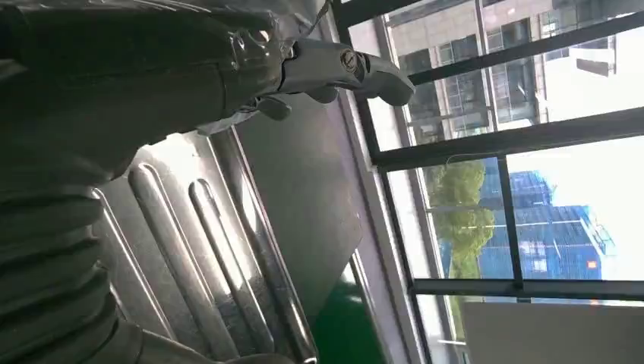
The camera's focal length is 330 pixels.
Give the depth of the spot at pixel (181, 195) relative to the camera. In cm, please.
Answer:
26.7 centimetres
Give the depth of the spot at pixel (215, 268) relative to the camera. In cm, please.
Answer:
28.9 centimetres
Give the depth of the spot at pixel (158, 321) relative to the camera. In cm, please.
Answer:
24.1 centimetres
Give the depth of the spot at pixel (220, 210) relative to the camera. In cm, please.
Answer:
29.8 centimetres
